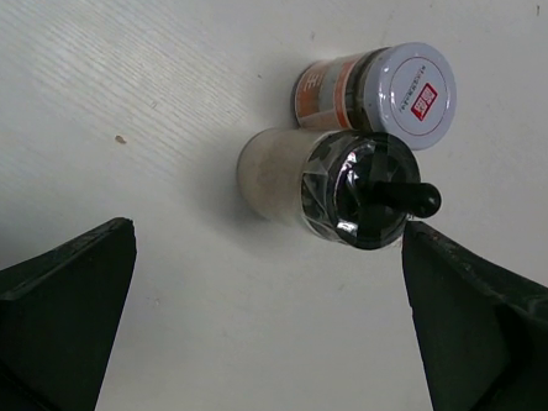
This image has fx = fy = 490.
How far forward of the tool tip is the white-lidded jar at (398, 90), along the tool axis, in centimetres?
12.3 cm
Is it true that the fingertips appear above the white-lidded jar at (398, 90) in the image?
no
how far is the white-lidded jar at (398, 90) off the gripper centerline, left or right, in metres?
right by 0.067 m
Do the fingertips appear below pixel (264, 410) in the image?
no
